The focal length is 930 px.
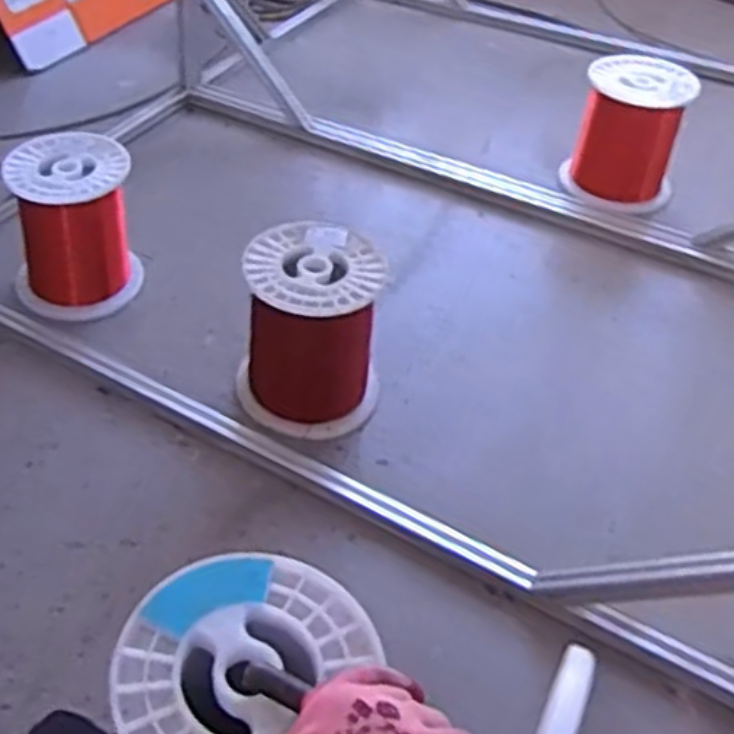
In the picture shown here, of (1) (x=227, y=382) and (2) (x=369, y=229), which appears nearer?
(1) (x=227, y=382)

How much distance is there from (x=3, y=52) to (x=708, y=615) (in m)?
1.726

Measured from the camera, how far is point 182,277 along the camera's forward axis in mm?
1566

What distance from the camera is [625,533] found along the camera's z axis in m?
1.520

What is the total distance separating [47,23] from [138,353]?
42.21 inches

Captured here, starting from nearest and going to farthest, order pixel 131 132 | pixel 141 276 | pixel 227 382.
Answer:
pixel 227 382 < pixel 141 276 < pixel 131 132

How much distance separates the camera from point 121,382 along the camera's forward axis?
4.504 ft

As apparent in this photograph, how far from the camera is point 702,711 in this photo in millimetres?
1108

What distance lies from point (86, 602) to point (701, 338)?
3.588 ft

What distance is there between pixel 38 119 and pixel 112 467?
1.115m

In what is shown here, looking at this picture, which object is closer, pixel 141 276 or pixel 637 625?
pixel 637 625

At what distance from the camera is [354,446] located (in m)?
1.337

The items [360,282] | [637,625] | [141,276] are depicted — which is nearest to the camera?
[637,625]

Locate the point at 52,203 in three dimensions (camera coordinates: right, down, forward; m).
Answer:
(-0.464, -0.239, 1.324)

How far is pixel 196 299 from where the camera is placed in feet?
5.021

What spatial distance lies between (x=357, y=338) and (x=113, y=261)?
1.466 ft

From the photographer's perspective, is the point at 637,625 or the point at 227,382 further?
the point at 227,382

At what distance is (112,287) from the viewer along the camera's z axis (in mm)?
1490

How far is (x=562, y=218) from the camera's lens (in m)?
1.819

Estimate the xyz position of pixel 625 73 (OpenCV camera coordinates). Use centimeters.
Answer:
(46.5, -53.2, 170.4)

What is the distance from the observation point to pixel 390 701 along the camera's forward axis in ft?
1.851

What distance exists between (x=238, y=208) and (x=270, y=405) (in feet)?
1.970

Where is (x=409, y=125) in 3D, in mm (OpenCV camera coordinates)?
(92, -519, 1987)
